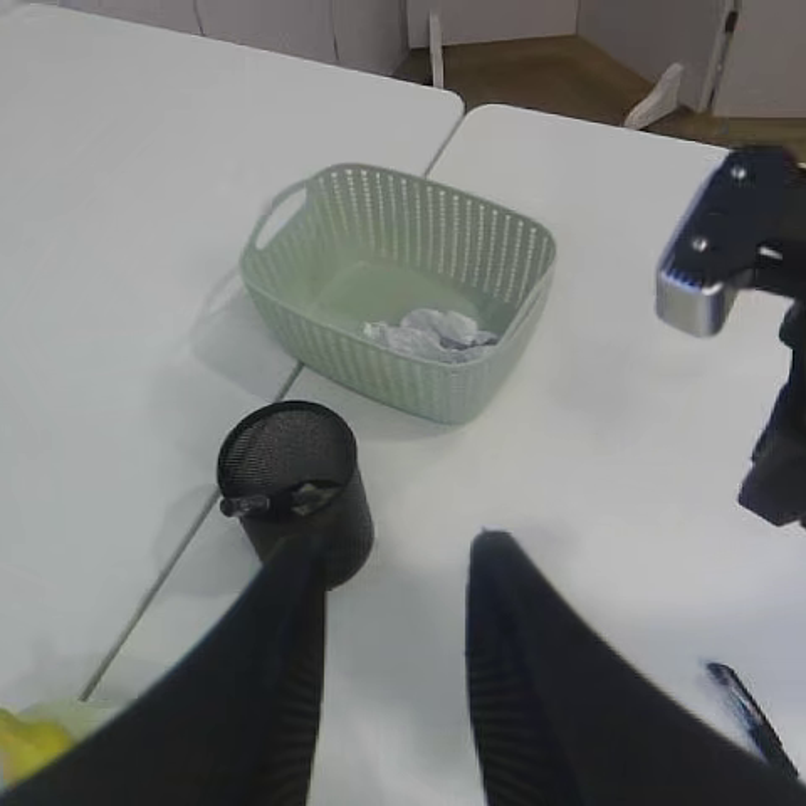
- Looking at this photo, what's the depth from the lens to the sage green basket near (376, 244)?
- 69.5 centimetres
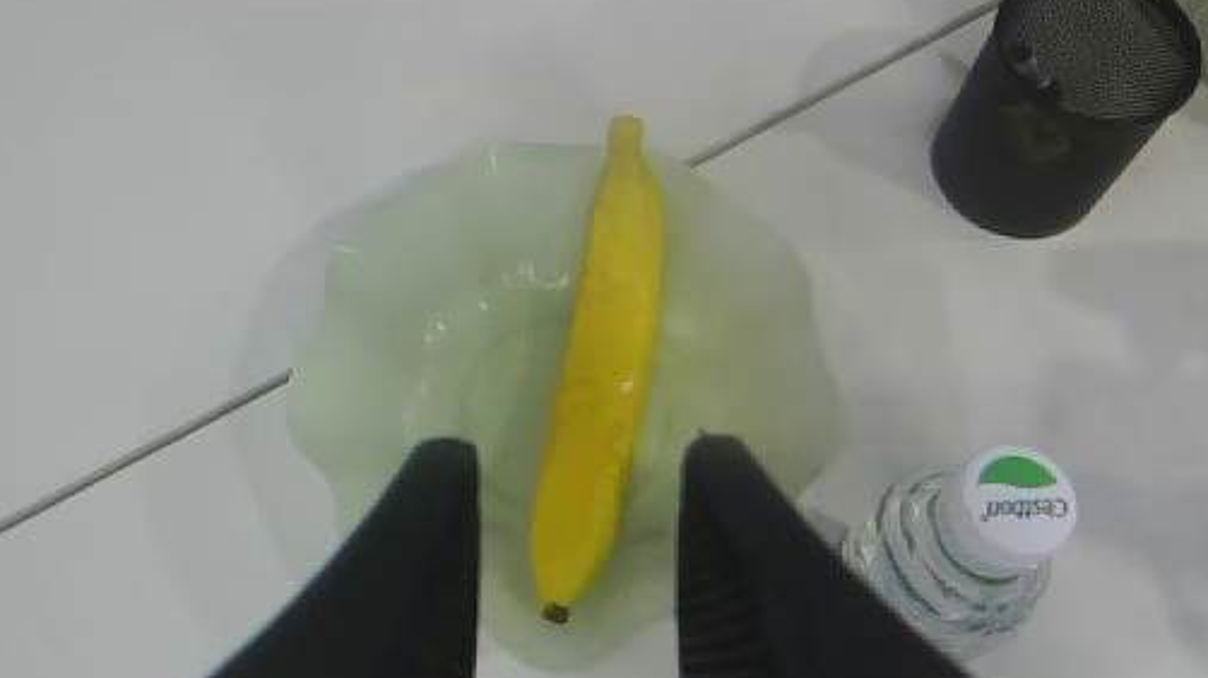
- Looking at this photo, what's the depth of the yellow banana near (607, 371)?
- 49.4 centimetres
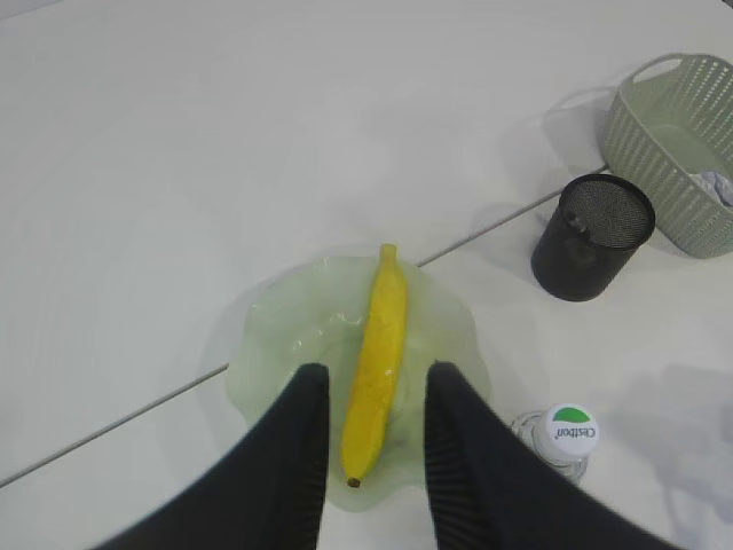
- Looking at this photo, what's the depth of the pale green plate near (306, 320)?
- 53.4 centimetres
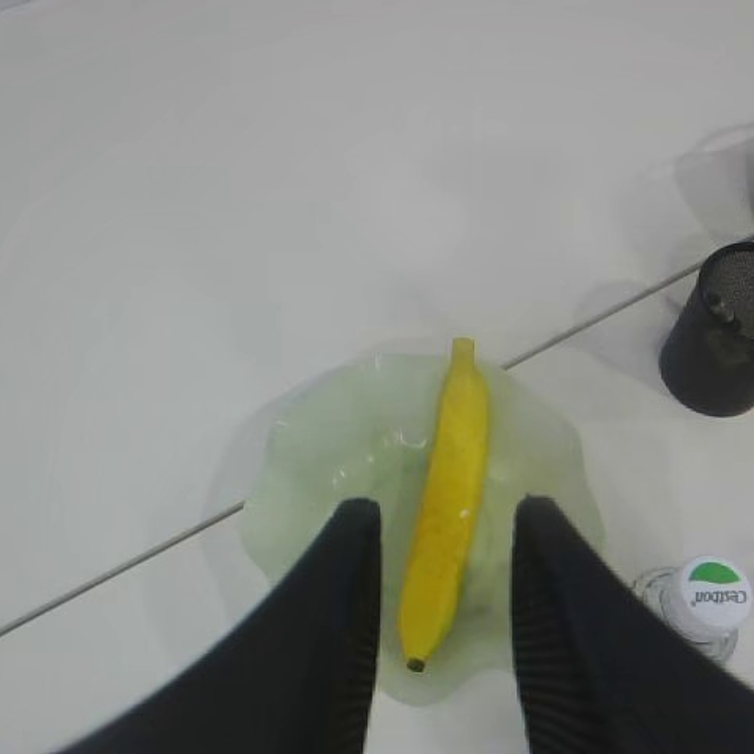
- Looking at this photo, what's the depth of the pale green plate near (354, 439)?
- 53.4 centimetres
